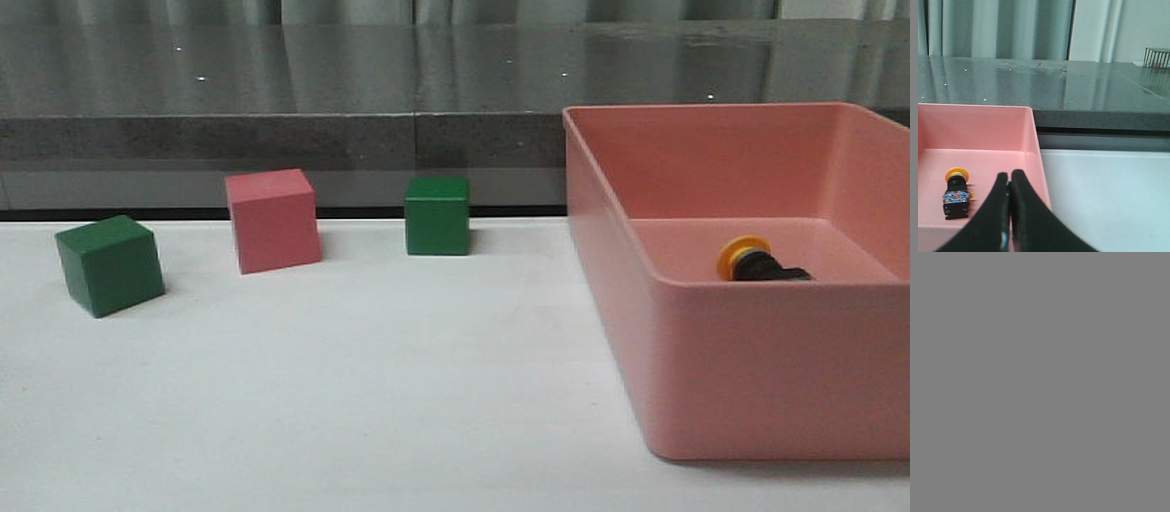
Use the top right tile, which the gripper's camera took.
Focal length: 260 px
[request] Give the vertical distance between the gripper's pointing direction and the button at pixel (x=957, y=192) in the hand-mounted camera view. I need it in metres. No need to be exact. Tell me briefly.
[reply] 0.16 metres down.
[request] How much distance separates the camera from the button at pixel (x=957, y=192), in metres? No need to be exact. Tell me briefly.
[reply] I'd say 0.38 metres.
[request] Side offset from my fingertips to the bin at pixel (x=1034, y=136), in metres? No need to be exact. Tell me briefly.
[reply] Just about 0.04 metres to the right.
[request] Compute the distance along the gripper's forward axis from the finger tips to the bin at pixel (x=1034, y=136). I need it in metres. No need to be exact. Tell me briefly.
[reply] 0.28 metres more.
